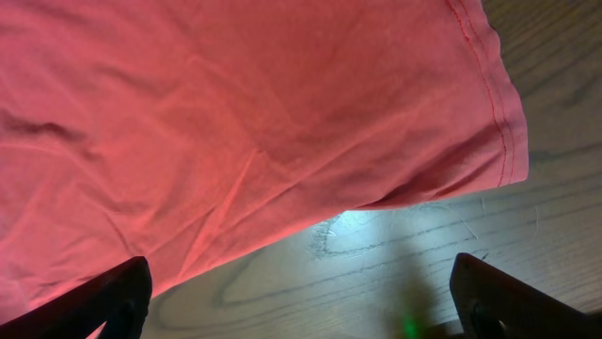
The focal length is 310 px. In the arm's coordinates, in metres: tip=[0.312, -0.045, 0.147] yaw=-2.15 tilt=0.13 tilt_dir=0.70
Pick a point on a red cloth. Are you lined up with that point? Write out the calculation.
Red cloth: pixel (213, 121)
Spot straight below the gripper: (325, 136)
Error right in the image ≈ -0.091 m
Error up in the image ≈ 0.009 m
Image right, in the arm's axes = (cos(yaw), sin(yaw)) = (cos(-2.15), sin(-2.15)) = (-0.547, -0.837)
Image up, in the arm's axes = (-sin(yaw), cos(yaw)) = (0.837, -0.547)
Move = error right · image right + error up · image up = -0.091 · (-0.547, -0.837) + 0.009 · (0.837, -0.547) = (0.057, 0.071) m
Target = tip + move = (0.312, -0.045) + (0.057, 0.071) = (0.369, 0.026) m
Distance to move = √(0.057² + 0.071²) = 0.091 m
Lined up (within 0.02 m)? 0.091 ≥ 0.02, so no
